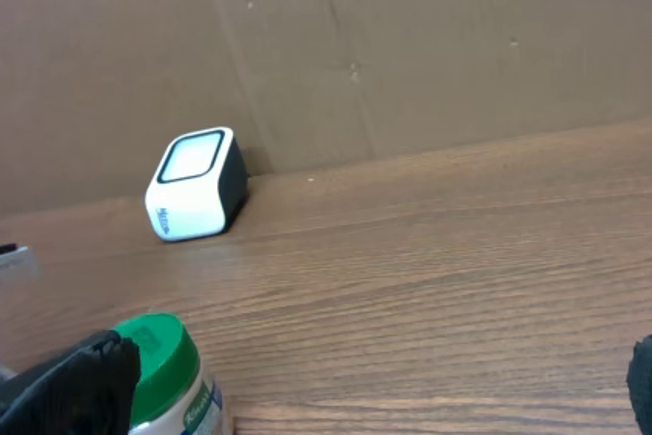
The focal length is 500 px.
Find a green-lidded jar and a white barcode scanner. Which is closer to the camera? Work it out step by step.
Green-lidded jar: pixel (179, 418), depth ≈ 26.4 cm
White barcode scanner: pixel (198, 190), depth ≈ 55.0 cm
Comparison: 26.4 < 55.0
Closer: green-lidded jar
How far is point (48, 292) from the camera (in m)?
0.54
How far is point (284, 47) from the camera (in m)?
0.61
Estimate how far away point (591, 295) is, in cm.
35.2
